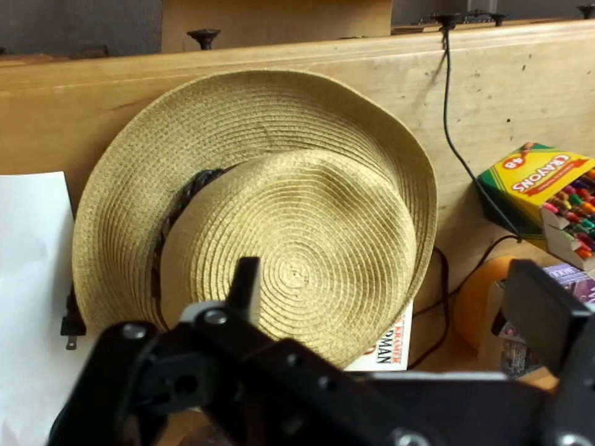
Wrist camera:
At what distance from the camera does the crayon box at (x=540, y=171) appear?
Depth: 42.9 centimeters.
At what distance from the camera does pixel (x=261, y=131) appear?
Depth: 37.3 centimeters.
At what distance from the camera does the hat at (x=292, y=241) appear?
Depth: 31.6 centimeters.
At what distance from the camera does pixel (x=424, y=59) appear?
Depth: 40.2 centimeters.
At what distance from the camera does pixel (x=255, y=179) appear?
Depth: 28.9 centimeters.
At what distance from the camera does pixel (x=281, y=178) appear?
Depth: 29.7 centimeters.
